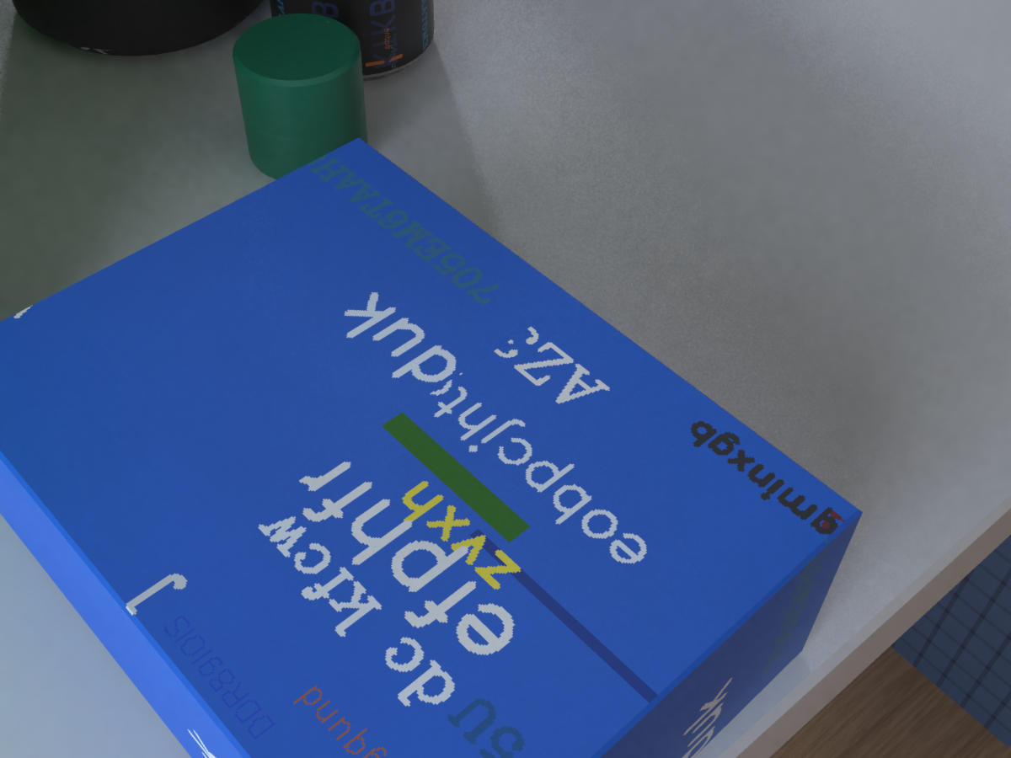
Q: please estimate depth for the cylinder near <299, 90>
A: 323 millimetres
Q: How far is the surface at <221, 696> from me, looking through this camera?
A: 185 millimetres
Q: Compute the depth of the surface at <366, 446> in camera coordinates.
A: 219 millimetres
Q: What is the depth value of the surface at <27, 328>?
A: 236 millimetres
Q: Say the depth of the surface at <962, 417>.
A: 296 millimetres
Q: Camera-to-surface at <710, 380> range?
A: 302 millimetres
